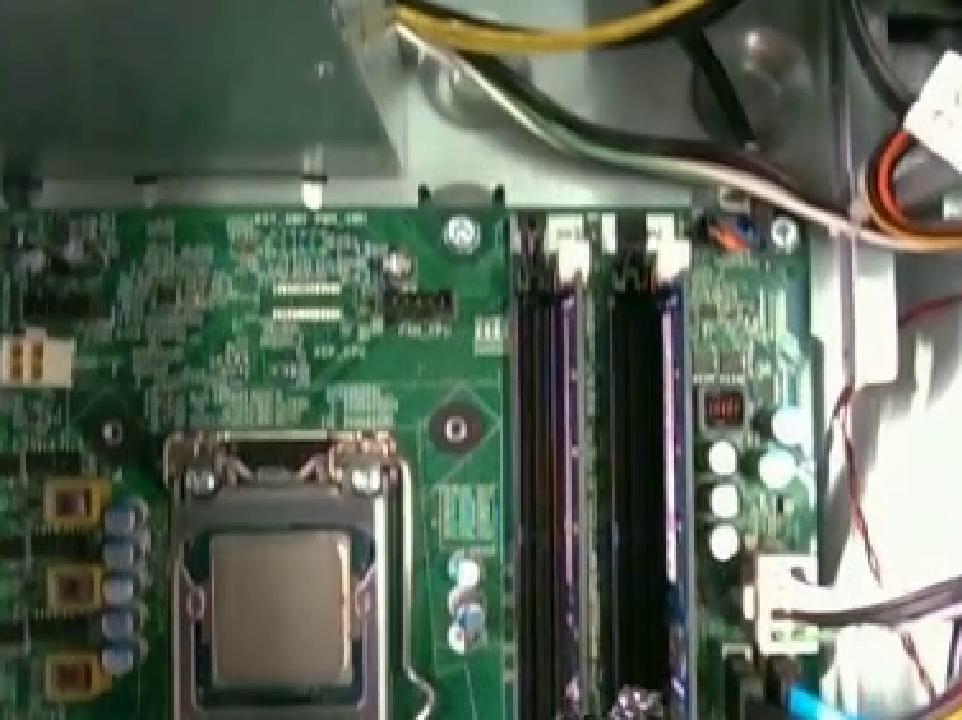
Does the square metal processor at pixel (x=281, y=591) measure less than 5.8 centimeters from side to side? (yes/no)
Yes

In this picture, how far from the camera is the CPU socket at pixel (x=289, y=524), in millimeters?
Depth: 218 millimeters.

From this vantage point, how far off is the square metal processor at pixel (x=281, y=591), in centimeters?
Roughly 21.6 centimeters from the viewpoint.

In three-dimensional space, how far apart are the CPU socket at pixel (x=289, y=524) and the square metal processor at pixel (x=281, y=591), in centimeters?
About 1.4 centimeters.

